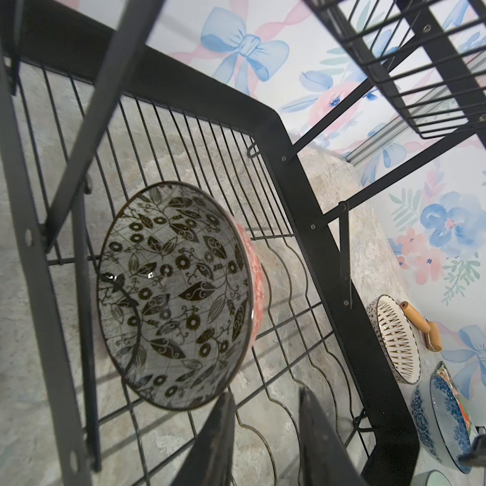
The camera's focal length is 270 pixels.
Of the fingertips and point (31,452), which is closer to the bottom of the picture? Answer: point (31,452)
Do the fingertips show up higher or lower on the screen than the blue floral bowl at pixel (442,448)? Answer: higher
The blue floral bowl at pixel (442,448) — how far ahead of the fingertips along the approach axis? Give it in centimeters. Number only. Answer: 14.3
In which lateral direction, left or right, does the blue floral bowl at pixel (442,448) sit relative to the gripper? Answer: right
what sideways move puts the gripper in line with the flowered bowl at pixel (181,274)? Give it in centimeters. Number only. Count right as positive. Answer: -6.2
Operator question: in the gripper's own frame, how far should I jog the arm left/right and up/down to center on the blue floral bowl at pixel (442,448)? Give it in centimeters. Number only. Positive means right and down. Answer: (22.8, 29.1)
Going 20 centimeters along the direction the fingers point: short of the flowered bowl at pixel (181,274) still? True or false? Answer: false
